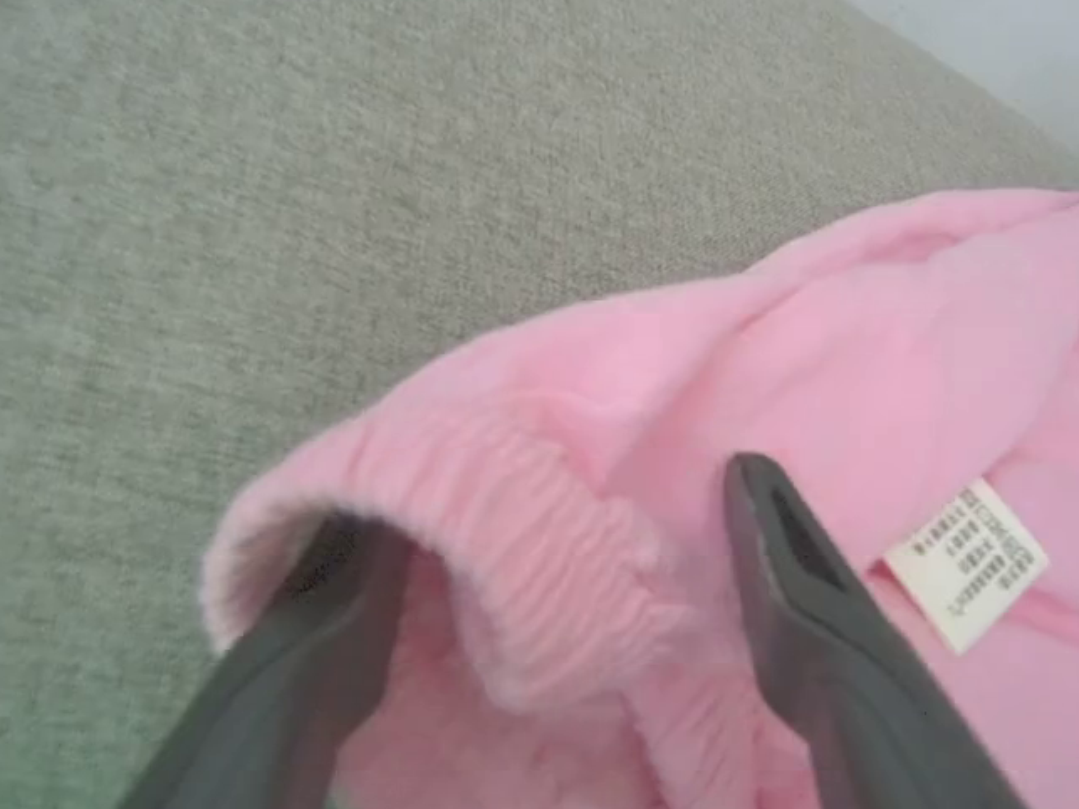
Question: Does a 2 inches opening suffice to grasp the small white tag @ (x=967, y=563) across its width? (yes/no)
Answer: Yes.

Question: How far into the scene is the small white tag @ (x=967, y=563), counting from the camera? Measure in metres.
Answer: Depth: 0.125 metres.

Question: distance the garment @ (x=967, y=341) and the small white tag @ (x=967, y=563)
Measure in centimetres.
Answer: 3.9 centimetres

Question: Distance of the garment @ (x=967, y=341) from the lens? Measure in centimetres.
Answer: Around 14.3 centimetres.

